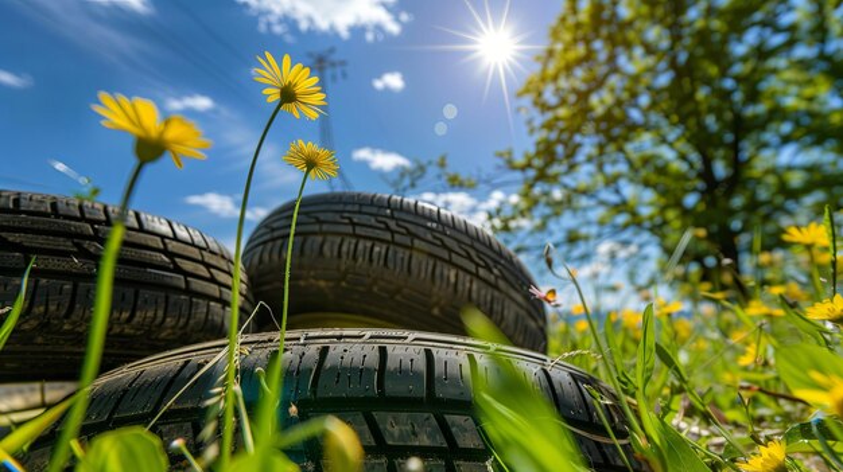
Comparing the real dimensions of the yellow flower at (151, 128) and the black rubber tire at (391, 268), the bigger is the black rubber tire.
From the viewpoint of this photo, the green leaf at (832, 248) is 56.8 centimetres away.
